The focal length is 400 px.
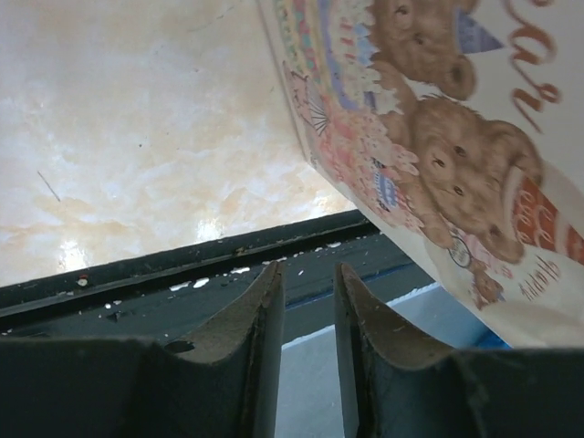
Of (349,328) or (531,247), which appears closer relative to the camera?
(349,328)

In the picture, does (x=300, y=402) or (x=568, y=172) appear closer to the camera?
(x=568, y=172)

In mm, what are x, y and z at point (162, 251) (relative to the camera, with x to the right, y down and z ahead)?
(-86, 22, 268)

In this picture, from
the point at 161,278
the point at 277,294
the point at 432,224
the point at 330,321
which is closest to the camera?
the point at 277,294

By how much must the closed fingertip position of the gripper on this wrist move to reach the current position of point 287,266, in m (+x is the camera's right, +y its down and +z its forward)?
(-0.010, 0.022, 0.194)

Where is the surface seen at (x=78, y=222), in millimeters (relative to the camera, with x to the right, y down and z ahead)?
(-120, 2, 225)

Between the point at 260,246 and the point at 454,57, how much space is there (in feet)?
0.725

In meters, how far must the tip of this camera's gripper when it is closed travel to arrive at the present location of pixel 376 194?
0.082

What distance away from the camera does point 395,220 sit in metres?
0.209

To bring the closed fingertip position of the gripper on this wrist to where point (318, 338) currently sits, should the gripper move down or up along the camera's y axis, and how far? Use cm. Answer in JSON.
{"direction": "down", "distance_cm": 11.2}

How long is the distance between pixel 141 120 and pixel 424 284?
401 mm

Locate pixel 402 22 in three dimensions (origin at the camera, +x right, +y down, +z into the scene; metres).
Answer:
(0.038, -0.068, 0.133)

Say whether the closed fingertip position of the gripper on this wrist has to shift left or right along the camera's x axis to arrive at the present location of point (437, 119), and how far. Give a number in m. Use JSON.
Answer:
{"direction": "right", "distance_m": 0.048}

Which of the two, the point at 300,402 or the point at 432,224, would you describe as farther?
the point at 300,402

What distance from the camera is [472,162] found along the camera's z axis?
0.139 meters

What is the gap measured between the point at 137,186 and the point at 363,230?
0.711ft

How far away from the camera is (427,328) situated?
598 millimetres

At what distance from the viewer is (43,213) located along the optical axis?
8.38 inches

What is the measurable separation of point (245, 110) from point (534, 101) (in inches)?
6.53

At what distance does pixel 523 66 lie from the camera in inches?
4.10

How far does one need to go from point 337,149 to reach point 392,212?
0.049m

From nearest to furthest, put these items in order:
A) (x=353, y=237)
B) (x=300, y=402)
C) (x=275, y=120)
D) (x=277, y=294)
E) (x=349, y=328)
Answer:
(x=349, y=328) → (x=277, y=294) → (x=275, y=120) → (x=353, y=237) → (x=300, y=402)

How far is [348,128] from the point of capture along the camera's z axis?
20.4 centimetres

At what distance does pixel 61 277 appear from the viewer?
24.1cm

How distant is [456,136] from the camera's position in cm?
13.9

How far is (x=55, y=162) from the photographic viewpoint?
7.91 inches

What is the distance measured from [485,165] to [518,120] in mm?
22
